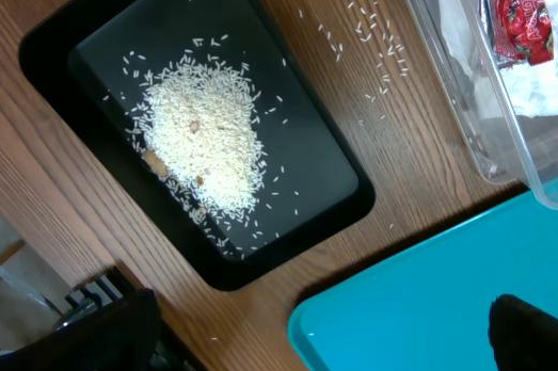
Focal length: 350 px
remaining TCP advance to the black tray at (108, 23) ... 253 mm
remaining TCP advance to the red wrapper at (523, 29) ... 230 mm
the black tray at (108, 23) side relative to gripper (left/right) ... left
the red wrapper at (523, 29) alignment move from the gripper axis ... 156 mm right, 63 mm up
